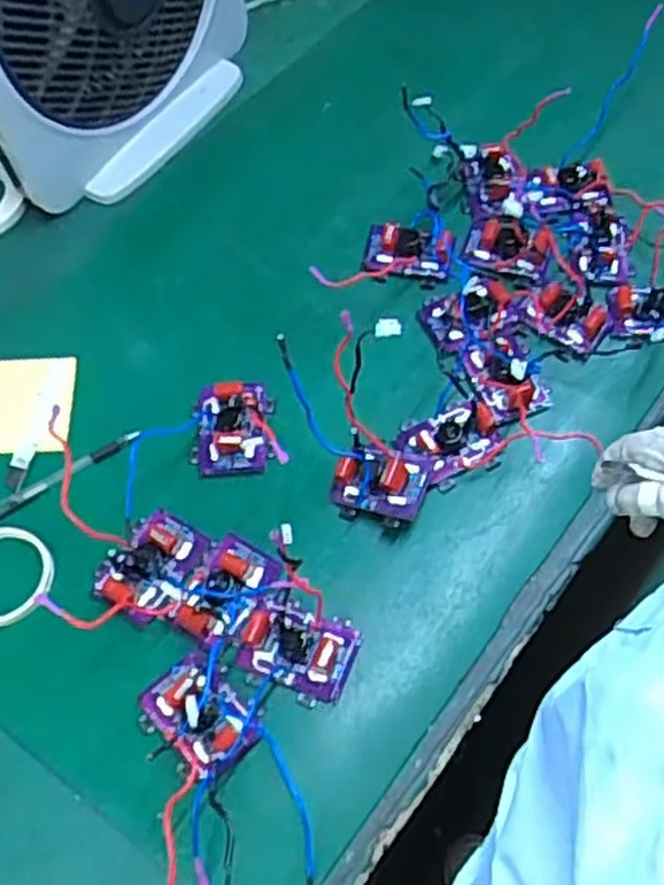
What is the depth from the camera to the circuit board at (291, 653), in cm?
74.7
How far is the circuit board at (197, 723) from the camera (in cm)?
70.7
